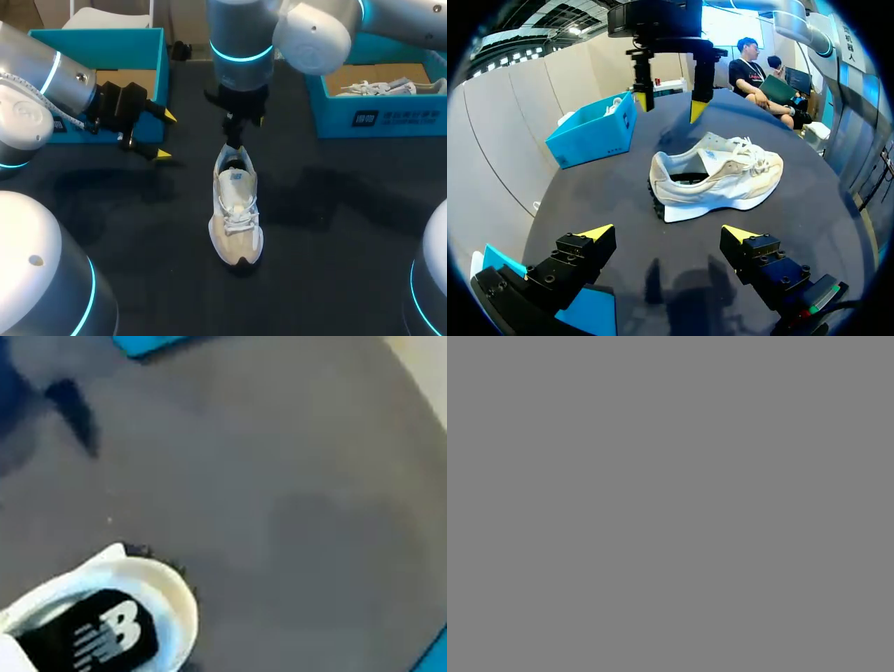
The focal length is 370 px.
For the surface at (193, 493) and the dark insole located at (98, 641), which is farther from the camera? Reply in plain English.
Looking at the surface at (193, 493) and the dark insole located at (98, 641), the one further back is the surface at (193, 493).
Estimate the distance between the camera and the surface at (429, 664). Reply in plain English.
The distance from the camera to the surface at (429, 664) is 32.3 cm.
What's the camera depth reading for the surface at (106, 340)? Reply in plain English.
Looking through the camera, the surface at (106, 340) is about 30.7 cm away.
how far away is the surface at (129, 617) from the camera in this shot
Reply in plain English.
From where the picture was taken, the surface at (129, 617) is about 21.5 cm away.
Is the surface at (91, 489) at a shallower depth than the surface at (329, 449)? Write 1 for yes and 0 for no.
1
